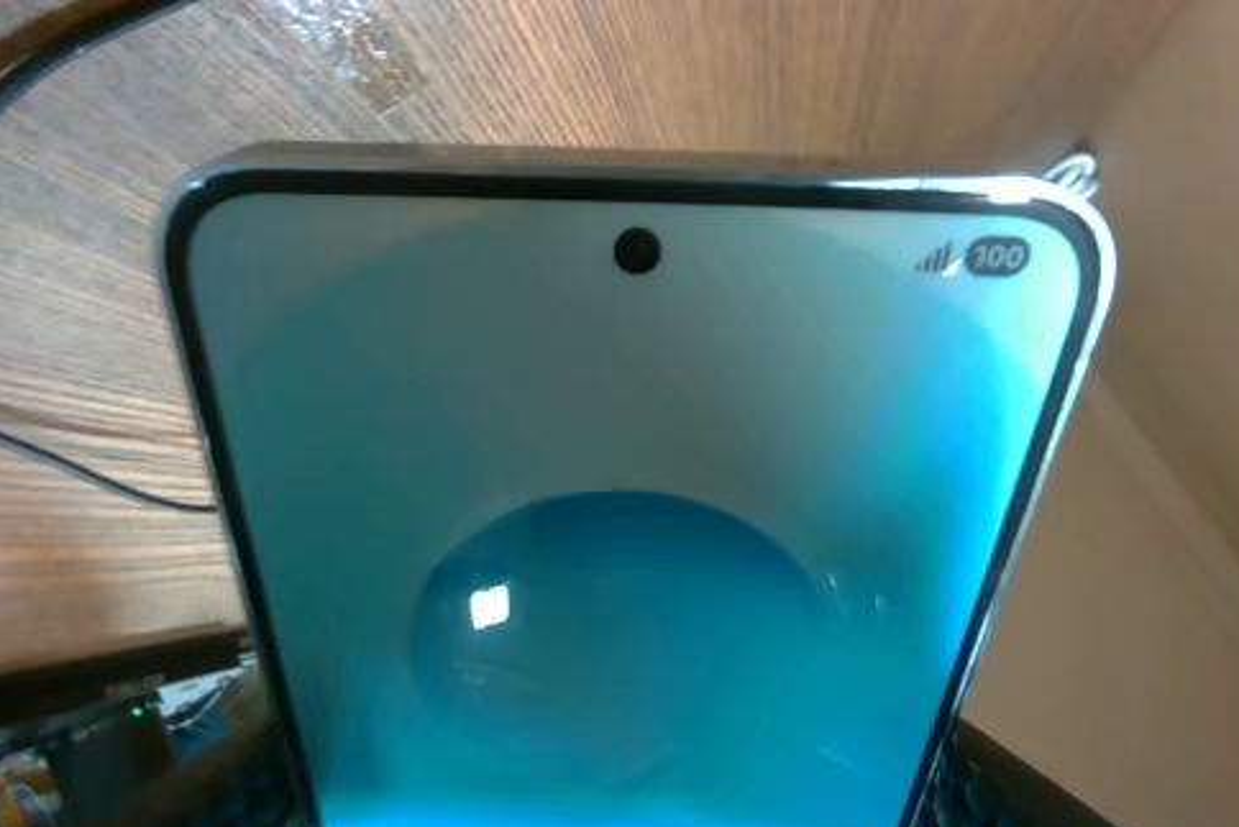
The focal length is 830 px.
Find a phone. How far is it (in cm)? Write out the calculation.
Position in the image: (631, 408)
Edges: (229, 535), (1020, 535)
Apparent size = 1020 - 229 = 791 px
Actual size: about 7.1 cm
Distance = focal length * actual size / apparent size = 830 * 7.1 / 791 = 7.5 cm
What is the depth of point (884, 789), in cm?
8.9
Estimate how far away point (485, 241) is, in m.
0.062
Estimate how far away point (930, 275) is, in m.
0.063
